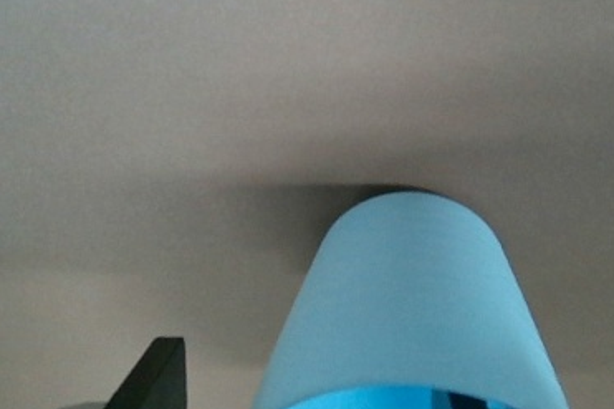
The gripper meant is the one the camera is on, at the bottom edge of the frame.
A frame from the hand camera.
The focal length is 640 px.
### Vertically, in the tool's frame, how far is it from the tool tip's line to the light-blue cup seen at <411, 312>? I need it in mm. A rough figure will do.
up 33 mm

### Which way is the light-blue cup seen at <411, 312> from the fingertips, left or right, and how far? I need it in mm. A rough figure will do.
right 23 mm

